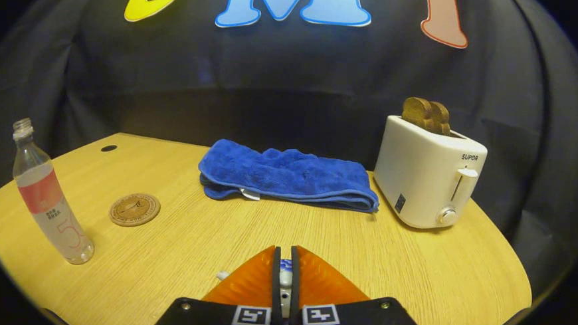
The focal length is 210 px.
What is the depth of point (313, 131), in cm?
48.7
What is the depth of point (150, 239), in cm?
22.3
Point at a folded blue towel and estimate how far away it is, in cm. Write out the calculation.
Pixel: (286, 175)
Endpoints: (198, 167), (368, 182)
Size in the image = sqrt((368 - 198)^2 + (182 - 167)^2) = 171 px
Physical size: about 32.1 cm
Distance from the camera = focal length * physical size / size in the image = 210 * 32.1 / 171 = 39.4 cm
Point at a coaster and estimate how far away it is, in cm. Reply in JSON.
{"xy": [134, 210], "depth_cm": 27.0}
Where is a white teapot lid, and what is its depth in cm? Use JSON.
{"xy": [286, 278], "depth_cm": 10.0}
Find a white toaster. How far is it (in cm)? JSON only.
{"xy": [428, 172], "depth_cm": 24.7}
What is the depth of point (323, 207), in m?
0.34
